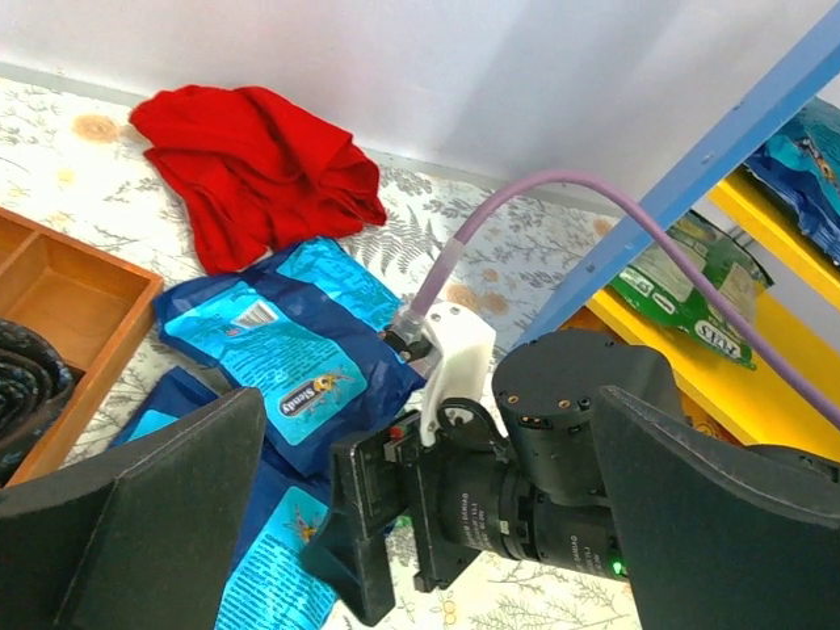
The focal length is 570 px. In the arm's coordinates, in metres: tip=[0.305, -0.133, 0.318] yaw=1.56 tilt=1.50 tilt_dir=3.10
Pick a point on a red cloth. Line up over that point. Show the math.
Red cloth: at (267, 171)
Spot straight below the gripper: (260, 575)
Error right in the picture ≈ -0.058 m
Error up in the picture ≈ 0.338 m
Picture right, in the arm's axes = (cos(yaw), sin(yaw)) = (cos(1.56), sin(1.56)) = (0.011, 1.000)
Picture up, in the arm's axes = (-sin(yaw), cos(yaw)) = (-1.000, 0.011)
Move = error right × picture right + error up × picture up = -0.058 × (0.011, 1.000) + 0.338 × (-1.000, 0.011) = (-0.339, -0.054) m
Target = tip + move = (0.305, -0.133) + (-0.339, -0.054) = (-0.034, -0.187) m
Distance to move = √((-0.339)² + (-0.054)²) = 0.343 m
Lined up to begin with (within 0.02 m)? 0.343 ≥ 0.02, so no
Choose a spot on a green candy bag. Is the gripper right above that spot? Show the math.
Green candy bag: at (654, 285)
Spot straight below the gripper: (260, 575)
Error right in the picture ≈ 0.265 m
Error up in the picture ≈ 0.231 m
Picture right, in the arm's axes = (cos(yaw), sin(yaw)) = (cos(1.56), sin(1.56)) = (0.011, 1.000)
Picture up, in the arm's axes = (-sin(yaw), cos(yaw)) = (-1.000, 0.011)
Move = error right × picture right + error up × picture up = 0.265 × (0.011, 1.000) + 0.231 × (-1.000, 0.011) = (-0.228, 0.268) m
Target = tip + move = (0.305, -0.133) + (-0.228, 0.268) = (0.077, 0.135) m
Distance to move = √((-0.228)² + 0.268²) = 0.352 m
Lined up (within 0.02 m)? 0.352 ≥ 0.02, so no
